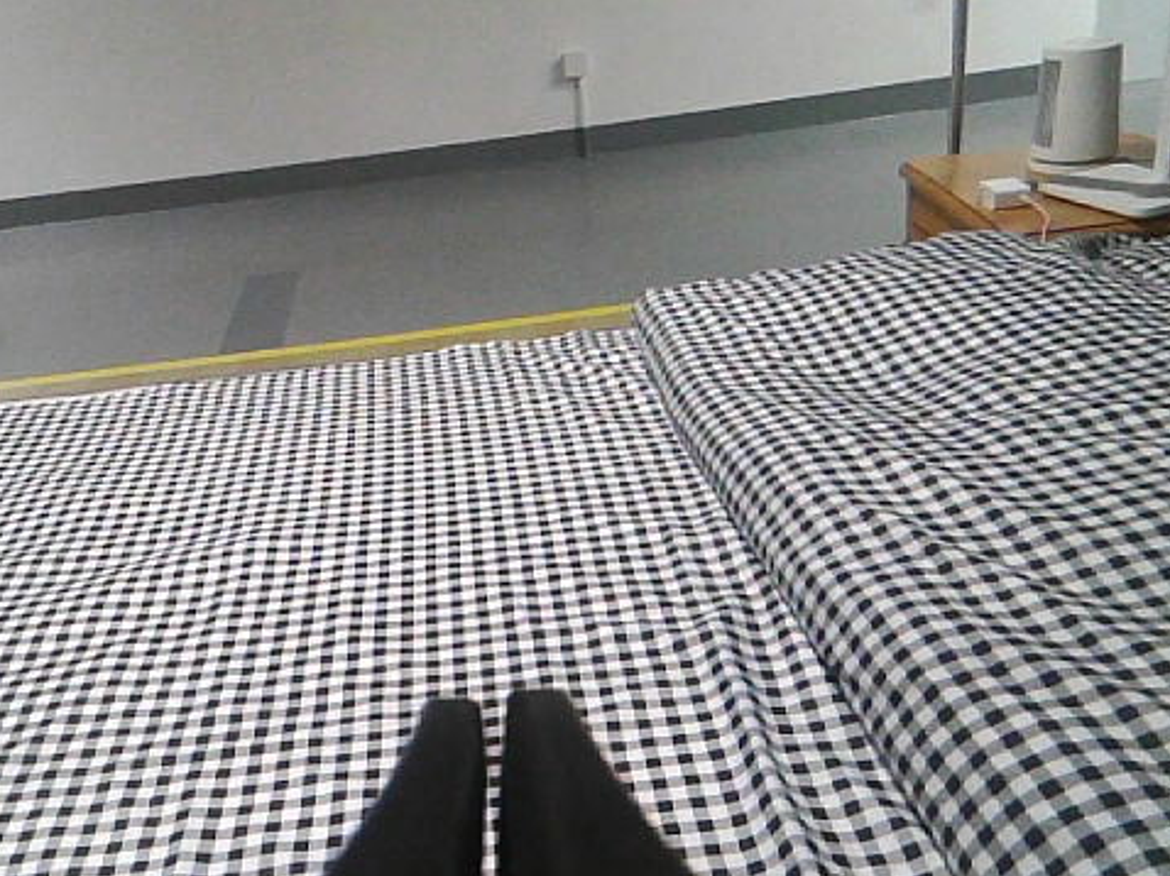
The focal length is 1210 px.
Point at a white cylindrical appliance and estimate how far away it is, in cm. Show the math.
Position in the image: (1078, 74)
Edge pixels: (1073, 162), (1080, 39)
Size in pixels = √((1080 − 1073)² + (162 − 39)²) = 123 px
Actual size ≈ 17.4 cm
Distance from the camera = focal length × actual size ÷ size in pixels = 1210 × 17.4 ÷ 123 = 171.2 cm
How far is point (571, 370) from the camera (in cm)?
138.9
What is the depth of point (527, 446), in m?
1.226
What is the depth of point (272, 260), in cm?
370.7
